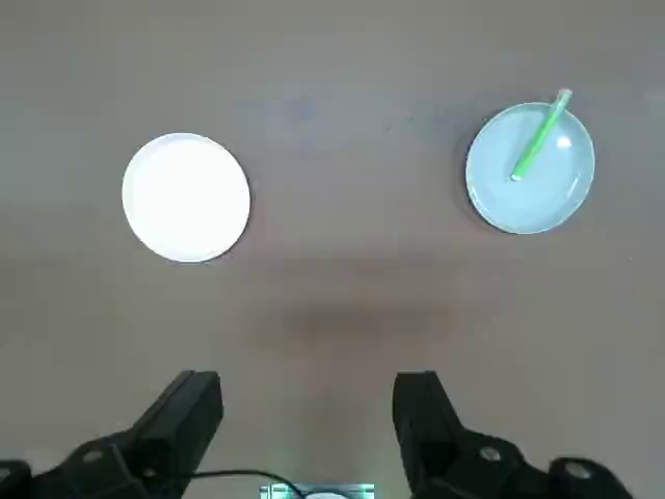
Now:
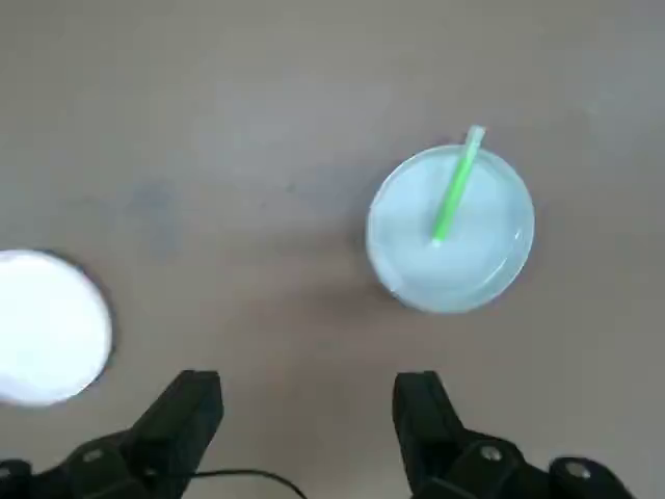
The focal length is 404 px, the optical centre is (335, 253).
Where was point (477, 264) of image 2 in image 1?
[545, 200]
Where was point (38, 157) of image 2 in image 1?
[220, 66]
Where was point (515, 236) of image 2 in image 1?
[577, 179]
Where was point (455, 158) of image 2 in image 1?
[543, 113]
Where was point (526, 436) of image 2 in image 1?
[559, 345]
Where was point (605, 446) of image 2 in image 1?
[618, 362]
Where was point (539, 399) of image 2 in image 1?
[574, 316]
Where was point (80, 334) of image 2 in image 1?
[226, 212]
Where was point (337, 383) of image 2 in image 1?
[420, 281]
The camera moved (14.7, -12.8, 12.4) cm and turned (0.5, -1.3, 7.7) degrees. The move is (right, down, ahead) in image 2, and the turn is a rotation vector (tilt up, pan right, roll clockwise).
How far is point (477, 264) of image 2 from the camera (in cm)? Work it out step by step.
In image 1: (545, 200)
Lens distortion: small
Corrected for the turn = (545, 200) rotated by (-0.5, 1.3, -7.7) degrees = (548, 174)
Parallax in y = 174 - 264 = -90 px
Pixels from centre = 174 - 253 = -79 px
Depth = (focal length * move down - pixels from centre * move ahead) / parallax = (404 * (-12.8) - (-79) * 12.4) / (-90) = (-5171.2 - (-979.6)) / (-90) = -4191.6 / (-90) = 46.6 cm
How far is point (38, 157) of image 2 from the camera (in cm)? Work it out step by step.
In image 1: (220, 66)
Lens distortion: small
Corrected for the turn = (220, 66) rotated by (-0.5, 1.3, -7.7) degrees = (207, 88)
Parallax in x = 207 - 38 = 169 px
Pixels from centre = 207 - 335 = -128 px
Depth = (focal length * move right - pixels from centre * move ahead) / parallax = (404 * 14.7 - (-128) * 12.4) / 169 = (5938.8 - (-1587.2)) / 169 = 7526 / 169 = 44.5 cm
